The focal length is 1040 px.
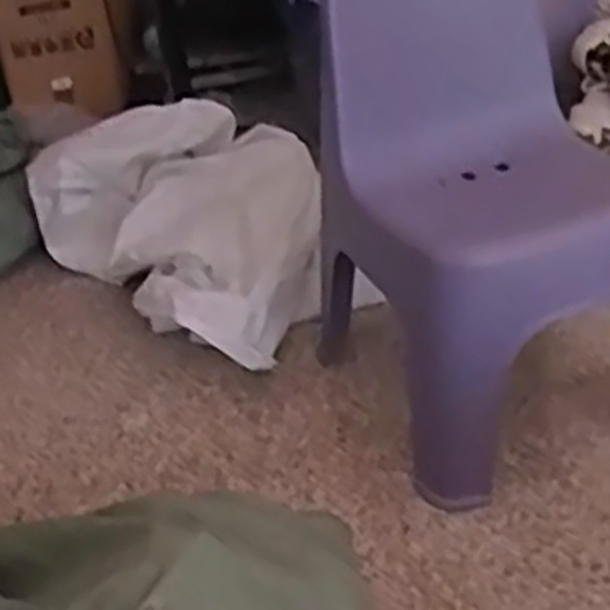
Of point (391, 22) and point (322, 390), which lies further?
point (322, 390)

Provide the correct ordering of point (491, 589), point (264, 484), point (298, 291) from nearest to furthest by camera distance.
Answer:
1. point (491, 589)
2. point (264, 484)
3. point (298, 291)

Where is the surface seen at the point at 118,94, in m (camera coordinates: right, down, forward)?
(-0.322, -0.364, 1.795)

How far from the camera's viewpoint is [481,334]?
1.13m

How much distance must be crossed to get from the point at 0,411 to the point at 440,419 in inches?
22.95

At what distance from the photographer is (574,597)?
1.09 m

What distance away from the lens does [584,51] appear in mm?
1771

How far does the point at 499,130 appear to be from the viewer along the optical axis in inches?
48.70

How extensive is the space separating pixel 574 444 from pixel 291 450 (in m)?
0.34

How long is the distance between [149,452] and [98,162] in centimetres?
47.2

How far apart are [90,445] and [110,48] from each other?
0.76 m

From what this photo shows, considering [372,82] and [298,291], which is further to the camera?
[298,291]

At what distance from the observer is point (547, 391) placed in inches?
53.41

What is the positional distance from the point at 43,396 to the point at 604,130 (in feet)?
3.21

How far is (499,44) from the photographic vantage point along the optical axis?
1203 millimetres

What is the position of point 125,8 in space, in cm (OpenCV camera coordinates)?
(-29.9, -49.2, 173.2)

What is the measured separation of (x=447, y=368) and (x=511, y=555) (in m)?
0.21

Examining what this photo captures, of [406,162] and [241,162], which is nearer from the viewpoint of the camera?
[406,162]

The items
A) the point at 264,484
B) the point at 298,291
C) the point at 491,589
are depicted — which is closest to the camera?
the point at 491,589

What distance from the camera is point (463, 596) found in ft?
3.58

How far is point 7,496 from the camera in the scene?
123.3 cm

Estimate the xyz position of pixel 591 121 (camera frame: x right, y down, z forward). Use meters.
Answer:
(0.470, -0.301, 1.744)

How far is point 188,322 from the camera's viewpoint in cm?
129.8
